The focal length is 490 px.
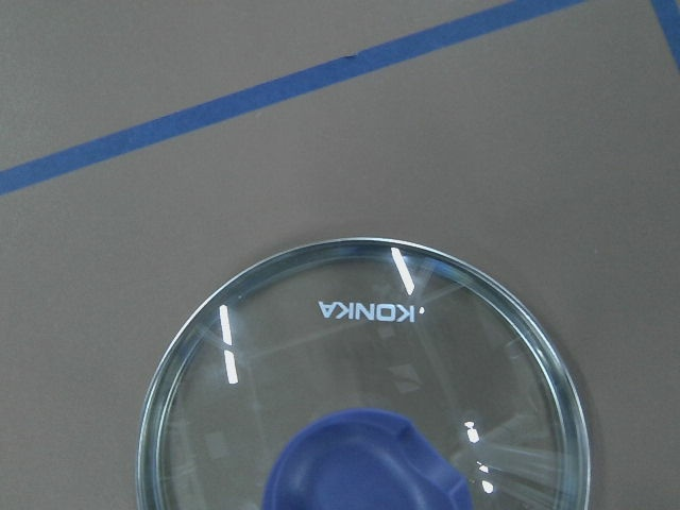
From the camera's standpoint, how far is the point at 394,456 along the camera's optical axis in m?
0.148

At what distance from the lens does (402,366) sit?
20.3cm

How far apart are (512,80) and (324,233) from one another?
103mm

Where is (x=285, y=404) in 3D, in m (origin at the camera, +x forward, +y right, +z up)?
(0.203, -0.023, -0.061)

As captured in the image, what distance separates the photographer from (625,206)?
20.5 centimetres

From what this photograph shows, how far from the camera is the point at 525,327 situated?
199 millimetres

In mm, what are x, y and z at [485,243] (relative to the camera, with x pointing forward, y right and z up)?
(207, 61, 6)

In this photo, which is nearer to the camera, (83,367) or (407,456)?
(407,456)

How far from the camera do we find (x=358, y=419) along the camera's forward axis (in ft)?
0.482

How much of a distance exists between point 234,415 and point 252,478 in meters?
0.026

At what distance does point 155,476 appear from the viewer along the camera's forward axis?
0.198m

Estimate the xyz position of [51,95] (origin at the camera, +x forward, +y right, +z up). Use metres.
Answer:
(0.214, -0.125, 0.070)

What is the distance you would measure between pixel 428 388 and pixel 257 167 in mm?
117

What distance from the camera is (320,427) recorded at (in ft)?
0.482

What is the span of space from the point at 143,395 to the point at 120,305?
0.039 m

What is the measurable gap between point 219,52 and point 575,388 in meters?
0.204

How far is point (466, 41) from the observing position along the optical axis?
211 mm

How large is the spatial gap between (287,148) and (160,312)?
8.8cm

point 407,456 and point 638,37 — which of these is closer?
point 407,456

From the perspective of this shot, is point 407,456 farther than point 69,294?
No

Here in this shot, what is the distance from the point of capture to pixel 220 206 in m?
0.209
